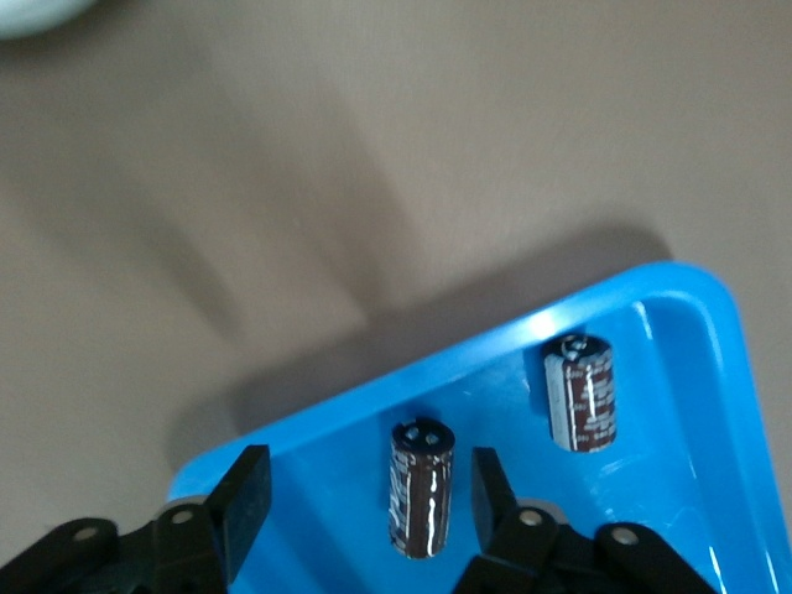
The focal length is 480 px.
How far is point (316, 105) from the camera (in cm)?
19.0
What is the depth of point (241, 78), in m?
0.185
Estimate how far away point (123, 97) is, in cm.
18.5
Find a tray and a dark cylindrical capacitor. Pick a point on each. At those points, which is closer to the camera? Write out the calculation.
Tray: pixel (686, 470), depth ~ 25.5 cm
Dark cylindrical capacitor: pixel (422, 442), depth ~ 21.9 cm
Depths: 21.9 < 25.5
Closer: dark cylindrical capacitor
